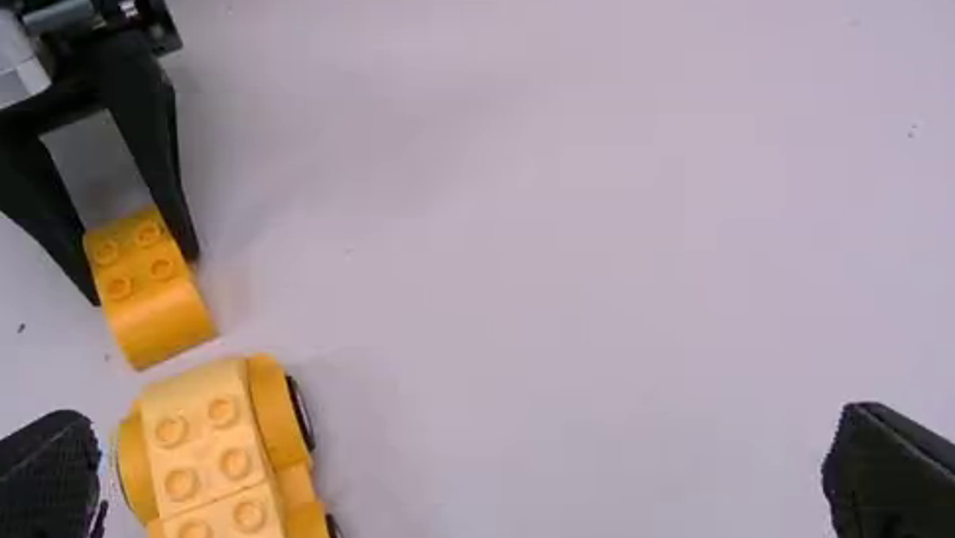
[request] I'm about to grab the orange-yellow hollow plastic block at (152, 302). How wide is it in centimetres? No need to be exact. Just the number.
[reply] 3
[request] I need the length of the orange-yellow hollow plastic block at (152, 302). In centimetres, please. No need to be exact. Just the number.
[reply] 6
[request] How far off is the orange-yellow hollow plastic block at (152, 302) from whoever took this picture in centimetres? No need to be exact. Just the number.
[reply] 28
